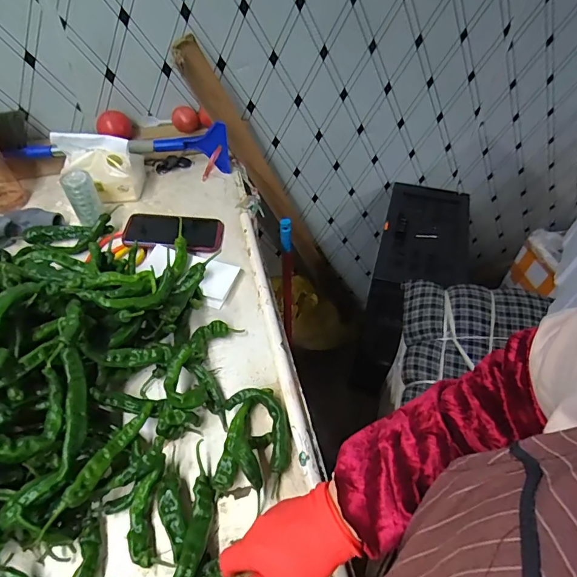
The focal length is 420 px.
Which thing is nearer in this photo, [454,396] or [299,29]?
[454,396]

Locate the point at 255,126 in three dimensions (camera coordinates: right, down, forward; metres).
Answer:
(-0.084, -0.411, 1.071)

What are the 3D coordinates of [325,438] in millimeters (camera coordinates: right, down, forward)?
(126, 517, 1449)

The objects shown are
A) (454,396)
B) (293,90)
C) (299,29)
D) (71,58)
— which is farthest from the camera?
(293,90)

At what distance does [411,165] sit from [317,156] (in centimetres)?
37.3

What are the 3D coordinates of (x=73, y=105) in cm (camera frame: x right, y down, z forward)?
(-46.4, -39.4, 90.7)

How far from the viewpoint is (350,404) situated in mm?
1470

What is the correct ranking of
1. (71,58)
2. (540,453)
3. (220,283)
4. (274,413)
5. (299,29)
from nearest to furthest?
(540,453) → (274,413) → (220,283) → (71,58) → (299,29)

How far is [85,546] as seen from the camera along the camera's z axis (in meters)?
0.460

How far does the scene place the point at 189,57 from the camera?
0.801 meters

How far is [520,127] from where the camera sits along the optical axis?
1.532m

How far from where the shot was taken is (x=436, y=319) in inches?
36.75

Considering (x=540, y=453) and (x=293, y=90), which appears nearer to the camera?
(x=540, y=453)

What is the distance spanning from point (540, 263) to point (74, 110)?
1.557 m

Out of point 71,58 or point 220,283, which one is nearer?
point 220,283

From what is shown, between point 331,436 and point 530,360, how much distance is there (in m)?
1.200

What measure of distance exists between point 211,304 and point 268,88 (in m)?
0.618

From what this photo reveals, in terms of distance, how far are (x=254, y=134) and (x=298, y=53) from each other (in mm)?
213

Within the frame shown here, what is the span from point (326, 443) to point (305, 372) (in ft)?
0.831

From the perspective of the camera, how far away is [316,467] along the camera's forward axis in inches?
20.17

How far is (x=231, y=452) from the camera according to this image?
0.516 meters

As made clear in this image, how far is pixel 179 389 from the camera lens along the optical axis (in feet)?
1.938

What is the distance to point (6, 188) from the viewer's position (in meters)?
0.862
